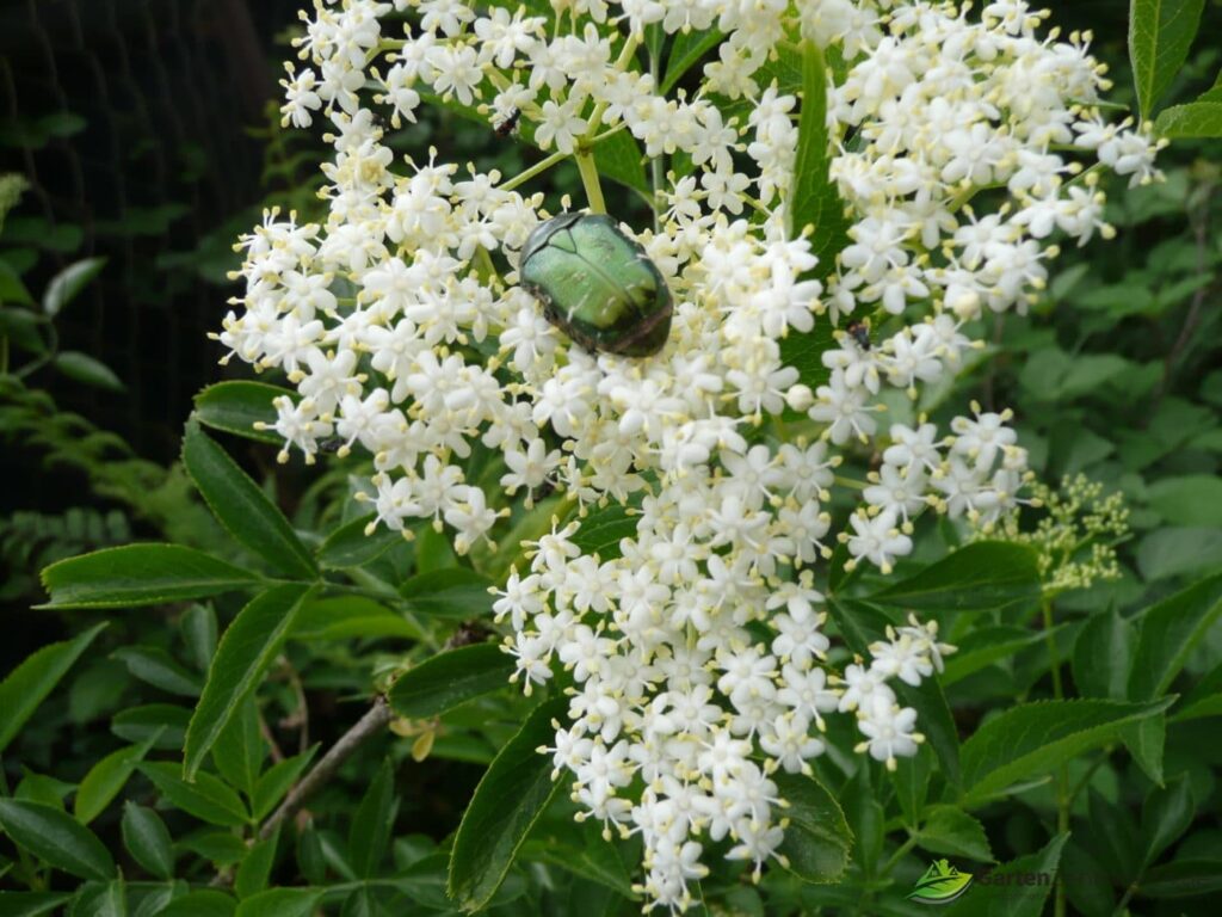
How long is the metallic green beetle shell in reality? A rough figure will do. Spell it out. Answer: Seventeen millimetres.
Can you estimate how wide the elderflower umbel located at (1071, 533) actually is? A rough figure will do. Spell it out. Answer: Twenty-two millimetres.
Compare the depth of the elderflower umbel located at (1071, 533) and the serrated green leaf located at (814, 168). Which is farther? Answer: The elderflower umbel.
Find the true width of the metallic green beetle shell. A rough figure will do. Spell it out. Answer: Twelve millimetres.
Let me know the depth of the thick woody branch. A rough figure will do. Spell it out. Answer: Two hundred twenty-seven millimetres.
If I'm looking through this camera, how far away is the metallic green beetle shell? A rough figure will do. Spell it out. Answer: One hundred seventy-six millimetres.
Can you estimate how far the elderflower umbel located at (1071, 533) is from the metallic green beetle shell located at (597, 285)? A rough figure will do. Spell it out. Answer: One hundred six millimetres.
